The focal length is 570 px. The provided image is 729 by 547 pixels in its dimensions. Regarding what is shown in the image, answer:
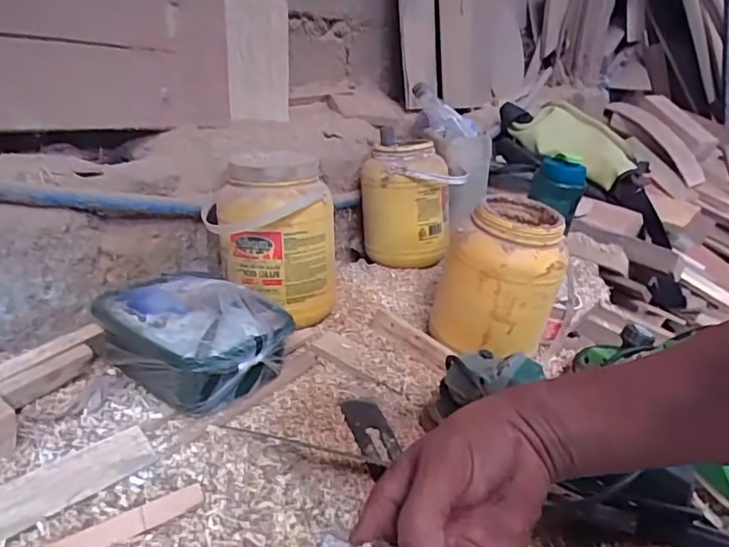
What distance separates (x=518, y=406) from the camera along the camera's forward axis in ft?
1.215

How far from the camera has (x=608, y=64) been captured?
203.8 centimetres

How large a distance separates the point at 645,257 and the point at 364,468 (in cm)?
74.6

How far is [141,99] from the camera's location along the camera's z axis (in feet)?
2.613

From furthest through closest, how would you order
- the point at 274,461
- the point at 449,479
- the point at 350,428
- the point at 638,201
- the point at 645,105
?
the point at 645,105 → the point at 638,201 → the point at 350,428 → the point at 274,461 → the point at 449,479

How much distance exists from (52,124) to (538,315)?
0.674 metres

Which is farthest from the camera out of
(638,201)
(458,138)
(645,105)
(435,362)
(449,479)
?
(645,105)

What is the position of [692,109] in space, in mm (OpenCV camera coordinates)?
(1219, -608, 2127)

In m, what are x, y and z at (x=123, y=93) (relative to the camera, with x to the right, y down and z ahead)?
(-0.326, -0.243, 0.776)

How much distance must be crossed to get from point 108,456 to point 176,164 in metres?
0.448

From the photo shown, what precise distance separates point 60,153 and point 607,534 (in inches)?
31.04

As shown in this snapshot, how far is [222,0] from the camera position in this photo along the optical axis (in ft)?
2.759

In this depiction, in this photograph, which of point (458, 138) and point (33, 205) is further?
point (458, 138)

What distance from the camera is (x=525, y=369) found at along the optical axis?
601mm

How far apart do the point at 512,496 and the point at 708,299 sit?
1.184 meters

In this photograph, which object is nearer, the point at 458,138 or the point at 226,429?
the point at 226,429

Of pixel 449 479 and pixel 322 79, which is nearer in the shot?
pixel 449 479

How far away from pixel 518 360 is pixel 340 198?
58.9cm

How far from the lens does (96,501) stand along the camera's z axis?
1.583 ft

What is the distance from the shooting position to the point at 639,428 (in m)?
0.349

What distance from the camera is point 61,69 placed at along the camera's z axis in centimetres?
70.0

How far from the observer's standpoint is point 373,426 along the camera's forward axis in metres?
0.648

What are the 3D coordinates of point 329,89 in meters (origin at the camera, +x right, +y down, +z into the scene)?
(-0.072, -0.385, 1.198)
